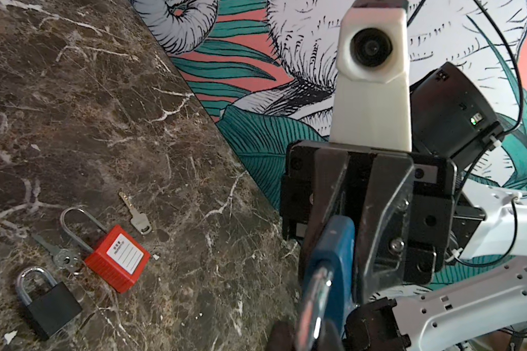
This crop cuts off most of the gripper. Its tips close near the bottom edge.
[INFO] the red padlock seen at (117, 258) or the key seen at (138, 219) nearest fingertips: The red padlock
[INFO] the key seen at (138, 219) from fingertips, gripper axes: 180 mm to the left, then 162 mm down, then 254 mm forward
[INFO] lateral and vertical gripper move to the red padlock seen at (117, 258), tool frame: 166 mm to the left, then 146 mm down
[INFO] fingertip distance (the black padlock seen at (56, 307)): 262 mm
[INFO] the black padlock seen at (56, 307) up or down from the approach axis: Down
